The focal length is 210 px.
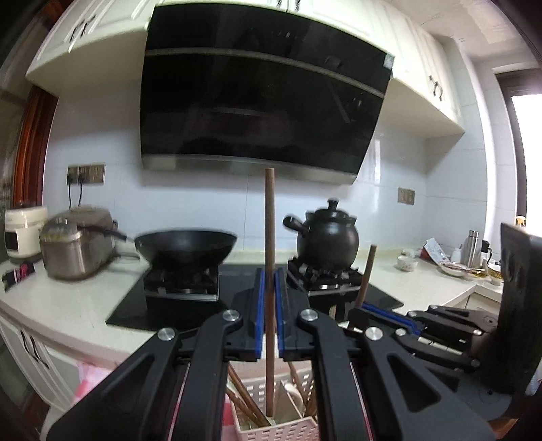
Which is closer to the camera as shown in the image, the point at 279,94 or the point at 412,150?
the point at 279,94

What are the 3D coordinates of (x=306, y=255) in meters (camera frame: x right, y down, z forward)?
(0.113, 0.100, 0.639)

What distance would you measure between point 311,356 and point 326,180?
2.855 ft

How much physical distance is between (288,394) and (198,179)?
31.74 inches

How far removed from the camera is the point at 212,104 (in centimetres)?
59.7

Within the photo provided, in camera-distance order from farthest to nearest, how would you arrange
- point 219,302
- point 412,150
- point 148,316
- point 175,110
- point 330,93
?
point 412,150 > point 330,93 > point 175,110 > point 219,302 > point 148,316

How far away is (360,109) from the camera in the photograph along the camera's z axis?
67.1 centimetres

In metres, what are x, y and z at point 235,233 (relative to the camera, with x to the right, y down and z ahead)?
(-0.148, 0.044, 0.895)

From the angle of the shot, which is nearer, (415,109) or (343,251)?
(343,251)

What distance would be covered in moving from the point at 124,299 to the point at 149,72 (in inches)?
27.43

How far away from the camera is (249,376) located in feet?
0.755

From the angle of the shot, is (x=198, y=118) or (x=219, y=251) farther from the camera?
(x=198, y=118)

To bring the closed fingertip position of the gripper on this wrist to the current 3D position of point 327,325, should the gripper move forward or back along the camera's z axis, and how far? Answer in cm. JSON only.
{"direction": "back", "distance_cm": 5.9}

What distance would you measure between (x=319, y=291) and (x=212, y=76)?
0.759m

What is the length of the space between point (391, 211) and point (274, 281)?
1.210 metres

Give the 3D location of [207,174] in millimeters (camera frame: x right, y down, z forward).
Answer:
(-263, -204, 830)

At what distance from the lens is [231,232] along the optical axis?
0.889 meters

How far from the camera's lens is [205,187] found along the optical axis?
2.741ft

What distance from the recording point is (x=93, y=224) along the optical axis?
1.575 feet

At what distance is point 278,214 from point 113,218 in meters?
0.763

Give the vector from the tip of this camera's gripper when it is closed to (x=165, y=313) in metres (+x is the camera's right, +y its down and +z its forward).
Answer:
(-0.248, 0.178, 0.286)

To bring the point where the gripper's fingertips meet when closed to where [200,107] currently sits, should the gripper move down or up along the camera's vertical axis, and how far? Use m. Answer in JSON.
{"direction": "up", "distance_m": 0.421}

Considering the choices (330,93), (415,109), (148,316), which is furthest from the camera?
(415,109)

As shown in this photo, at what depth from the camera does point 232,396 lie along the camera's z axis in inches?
7.46

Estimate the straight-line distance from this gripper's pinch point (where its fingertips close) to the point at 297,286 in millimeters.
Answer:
551

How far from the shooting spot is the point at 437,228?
3.473 feet

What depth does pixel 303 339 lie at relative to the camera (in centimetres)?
7.0
